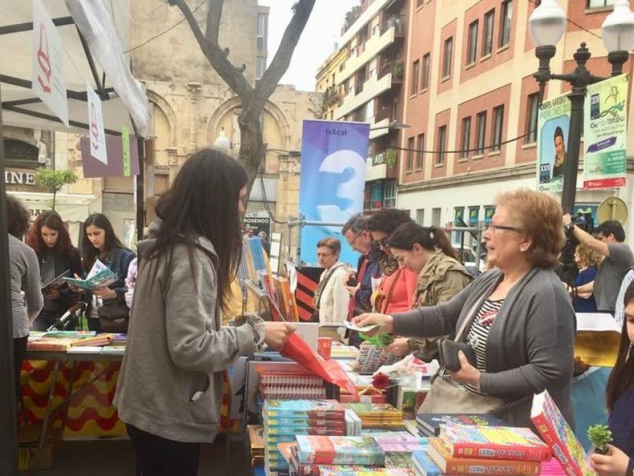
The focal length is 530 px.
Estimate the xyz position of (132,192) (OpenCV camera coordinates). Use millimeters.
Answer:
(-8199, -1998, 23138)

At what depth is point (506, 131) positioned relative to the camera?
19.3 metres

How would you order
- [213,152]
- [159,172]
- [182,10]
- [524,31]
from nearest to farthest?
1. [213,152]
2. [182,10]
3. [524,31]
4. [159,172]

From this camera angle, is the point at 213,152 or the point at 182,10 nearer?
the point at 213,152

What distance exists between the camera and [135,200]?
6644 millimetres

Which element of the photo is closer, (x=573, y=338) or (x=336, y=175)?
(x=573, y=338)

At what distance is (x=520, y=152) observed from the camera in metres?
18.6

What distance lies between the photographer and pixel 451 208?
23.1 m

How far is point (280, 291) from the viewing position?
2.84m

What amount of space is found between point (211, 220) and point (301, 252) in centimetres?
697

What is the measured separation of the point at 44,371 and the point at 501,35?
64.3ft

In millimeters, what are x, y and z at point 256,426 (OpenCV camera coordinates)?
(-283, 872, 2450)

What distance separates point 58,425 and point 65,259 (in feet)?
5.46

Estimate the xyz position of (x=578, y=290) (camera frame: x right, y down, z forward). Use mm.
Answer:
(2980, 604, 6302)

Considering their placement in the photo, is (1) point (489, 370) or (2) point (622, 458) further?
(1) point (489, 370)

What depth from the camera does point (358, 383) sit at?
2.84 m

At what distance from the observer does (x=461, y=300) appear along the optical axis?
8.79 ft

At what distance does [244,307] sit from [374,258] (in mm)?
2814

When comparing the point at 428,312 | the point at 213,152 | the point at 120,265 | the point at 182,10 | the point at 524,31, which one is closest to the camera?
the point at 213,152

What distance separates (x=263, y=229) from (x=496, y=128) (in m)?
9.36

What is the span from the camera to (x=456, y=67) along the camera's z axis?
2274 cm

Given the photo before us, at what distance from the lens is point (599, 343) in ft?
10.4

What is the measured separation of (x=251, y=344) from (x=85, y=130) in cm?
490
